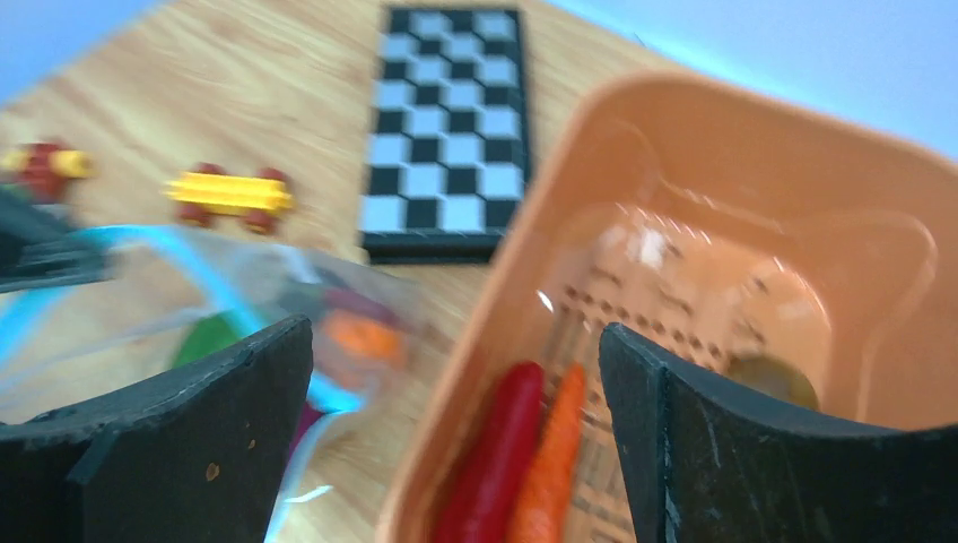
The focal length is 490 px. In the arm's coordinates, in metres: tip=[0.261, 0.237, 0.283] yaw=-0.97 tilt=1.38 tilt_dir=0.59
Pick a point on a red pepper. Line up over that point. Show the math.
Red pepper: pixel (473, 517)
Going straight down, the gripper lands at: (464, 438)
Offset right in the picture: about 0.007 m
Offset up in the picture: about -0.047 m
Picture right, in the arm's axes = (cos(yaw), sin(yaw)) = (cos(-0.97), sin(-0.97)) = (0.565, -0.825)
Picture up, in the arm's axes = (-sin(yaw), cos(yaw)) = (0.825, 0.565)
Move = offset right * picture right + offset up * picture up = 0.007 * (0.565, -0.825) + (-0.047) * (0.825, 0.565) = (-0.035, -0.032) m
New position = tip + move = (0.261, 0.237) + (-0.035, -0.032) = (0.226, 0.205) m
Length of the move = sqrt((-0.035)^2 + (-0.032)^2) = 0.047 m
Lined up before the move (within 0.02 m)? 0.047 >= 0.02, so no
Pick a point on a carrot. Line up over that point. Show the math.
Carrot: pixel (543, 498)
Going straight down, the gripper lands at: (464, 438)
Offset right in the picture: about 0.053 m
Offset up in the picture: about -0.036 m
Picture right, in the arm's axes = (cos(yaw), sin(yaw)) = (cos(-0.97), sin(-0.97)) = (0.565, -0.825)
Picture up, in the arm's axes = (-sin(yaw), cos(yaw)) = (0.825, 0.565)
Move = offset right * picture right + offset up * picture up = 0.053 * (0.565, -0.825) + (-0.036) * (0.825, 0.565) = (0.000, -0.064) m
New position = tip + move = (0.261, 0.237) + (0.000, -0.064) = (0.261, 0.173) m
Length of the move = sqrt(0.000^2 + (-0.064)^2) = 0.064 m
Lined up before the move (within 0.02 m)? 0.064 >= 0.02, so no
